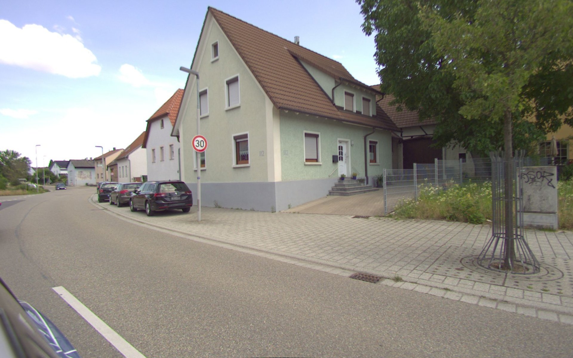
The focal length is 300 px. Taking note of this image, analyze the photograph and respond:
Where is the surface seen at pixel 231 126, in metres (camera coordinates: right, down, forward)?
(-2.46, -2.41, 14.40)

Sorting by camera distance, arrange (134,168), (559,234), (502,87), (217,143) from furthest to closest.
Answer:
1. (134,168)
2. (217,143)
3. (559,234)
4. (502,87)

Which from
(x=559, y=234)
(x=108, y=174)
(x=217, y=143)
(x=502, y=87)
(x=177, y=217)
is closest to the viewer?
(x=502, y=87)

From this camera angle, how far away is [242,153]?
1439 cm

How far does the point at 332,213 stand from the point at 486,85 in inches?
280

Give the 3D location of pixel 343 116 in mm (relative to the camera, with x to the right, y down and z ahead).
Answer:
(3163, -3063, 15308)

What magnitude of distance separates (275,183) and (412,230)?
20.0 ft

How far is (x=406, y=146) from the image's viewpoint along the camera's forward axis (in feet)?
94.4

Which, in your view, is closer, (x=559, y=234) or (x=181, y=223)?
(x=559, y=234)

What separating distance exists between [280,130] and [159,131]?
15767 mm

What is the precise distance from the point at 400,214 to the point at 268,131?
20.0ft

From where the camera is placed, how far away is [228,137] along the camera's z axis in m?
14.7

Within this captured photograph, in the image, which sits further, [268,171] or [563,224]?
[268,171]

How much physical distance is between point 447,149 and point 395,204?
62.3 ft

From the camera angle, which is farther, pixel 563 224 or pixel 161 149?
pixel 161 149

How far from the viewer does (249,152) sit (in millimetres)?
13482

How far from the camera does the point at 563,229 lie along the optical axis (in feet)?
23.0

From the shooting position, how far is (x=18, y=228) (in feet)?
31.5

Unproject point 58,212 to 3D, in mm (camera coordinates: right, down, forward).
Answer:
(-11598, 1726, 15473)

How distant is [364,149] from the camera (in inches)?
699

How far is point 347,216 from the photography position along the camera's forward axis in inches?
408

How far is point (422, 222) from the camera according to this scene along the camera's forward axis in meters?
8.59

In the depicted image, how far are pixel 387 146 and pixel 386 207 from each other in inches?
432
